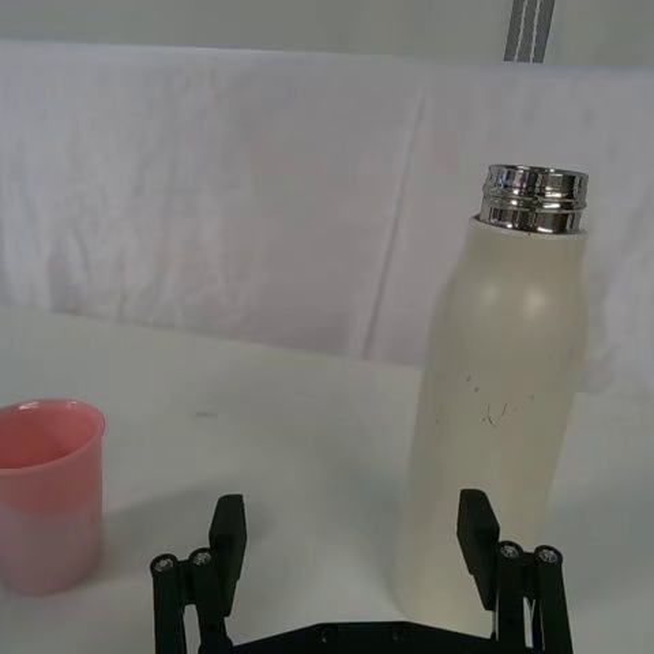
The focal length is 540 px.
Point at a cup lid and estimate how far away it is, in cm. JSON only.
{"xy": [32, 491], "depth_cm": 24.7}
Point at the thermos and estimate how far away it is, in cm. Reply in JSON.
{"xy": [499, 409], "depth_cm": 21.8}
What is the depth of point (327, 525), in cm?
34.2
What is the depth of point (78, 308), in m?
0.72
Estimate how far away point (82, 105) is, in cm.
62.4
